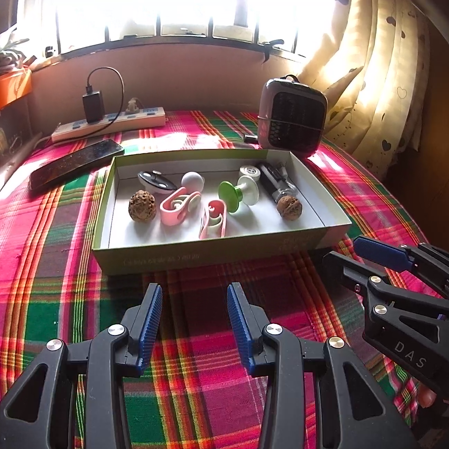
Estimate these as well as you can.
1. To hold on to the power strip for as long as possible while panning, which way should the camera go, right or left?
left
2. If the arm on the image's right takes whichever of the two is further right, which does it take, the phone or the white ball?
the white ball
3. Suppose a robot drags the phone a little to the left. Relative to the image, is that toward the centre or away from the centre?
away from the centre
